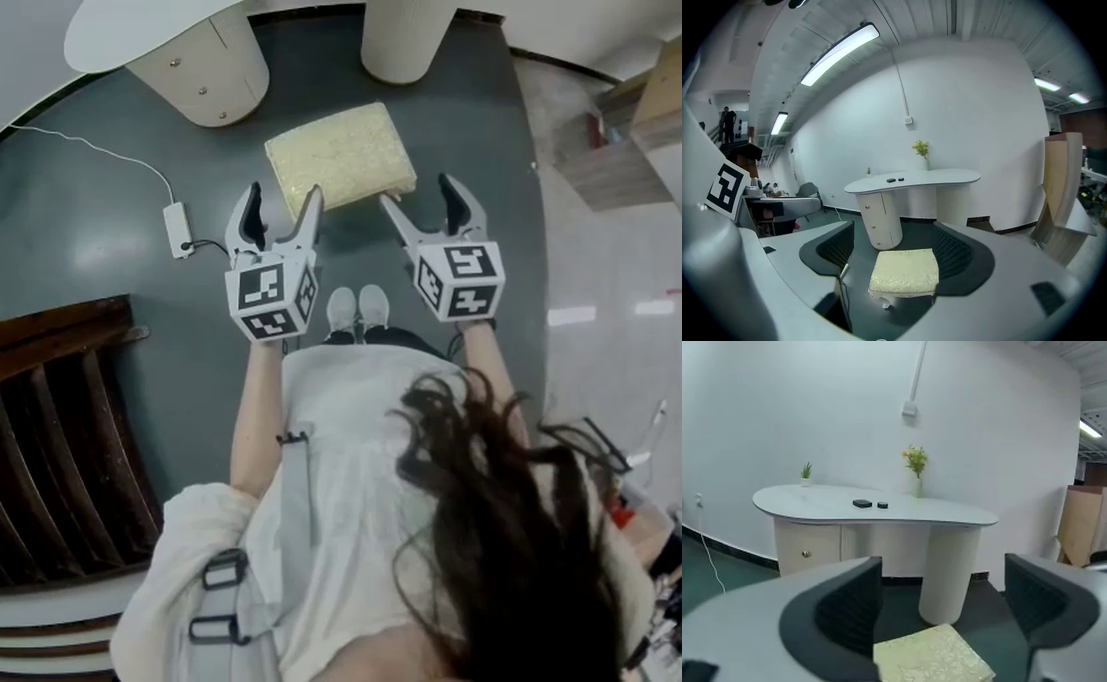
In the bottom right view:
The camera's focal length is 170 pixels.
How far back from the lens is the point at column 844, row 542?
75.8 cm
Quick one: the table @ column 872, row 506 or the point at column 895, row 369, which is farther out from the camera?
The point at column 895, row 369
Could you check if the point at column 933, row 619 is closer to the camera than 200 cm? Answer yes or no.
Yes
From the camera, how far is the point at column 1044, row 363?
81.8 cm
